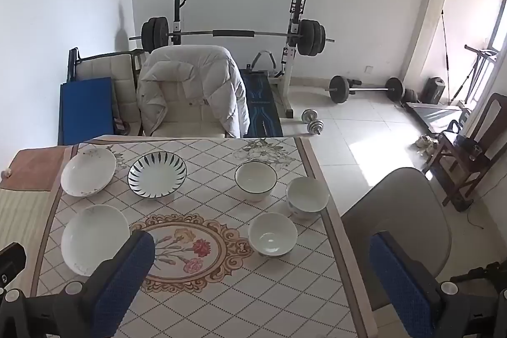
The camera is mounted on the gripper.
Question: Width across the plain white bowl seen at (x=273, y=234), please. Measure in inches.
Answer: About 4.7 in, judging by the image.

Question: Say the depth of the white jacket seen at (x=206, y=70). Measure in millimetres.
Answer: Roughly 1231 mm from the viewpoint.

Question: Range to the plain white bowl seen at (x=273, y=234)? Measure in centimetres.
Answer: I'd estimate 63.5 cm.

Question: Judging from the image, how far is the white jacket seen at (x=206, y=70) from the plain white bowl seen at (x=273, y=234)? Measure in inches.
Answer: About 36.4 in, straight-line.

